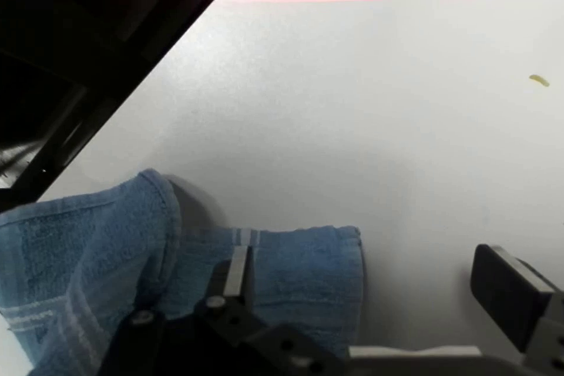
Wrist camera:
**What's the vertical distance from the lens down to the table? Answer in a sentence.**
The lens's height over the table is 217 millimetres.

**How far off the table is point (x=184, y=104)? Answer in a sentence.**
Point (x=184, y=104) is 0 millimetres above the table.

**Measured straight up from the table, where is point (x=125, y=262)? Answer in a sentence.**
Point (x=125, y=262) is 62 millimetres above the table.

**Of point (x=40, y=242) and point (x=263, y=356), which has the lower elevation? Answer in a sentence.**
Of point (x=40, y=242) and point (x=263, y=356), point (x=40, y=242) is lower.

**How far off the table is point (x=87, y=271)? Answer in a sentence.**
Point (x=87, y=271) is 64 millimetres above the table.

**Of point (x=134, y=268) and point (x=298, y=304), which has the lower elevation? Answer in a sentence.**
The one that's lower is point (x=298, y=304).

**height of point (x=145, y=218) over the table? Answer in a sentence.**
Measured up from the table, point (x=145, y=218) is at 48 millimetres.

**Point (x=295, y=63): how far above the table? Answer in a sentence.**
Measured up from the table, point (x=295, y=63) is at 0 millimetres.

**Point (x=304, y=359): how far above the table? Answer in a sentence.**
Measured up from the table, point (x=304, y=359) is at 134 millimetres.

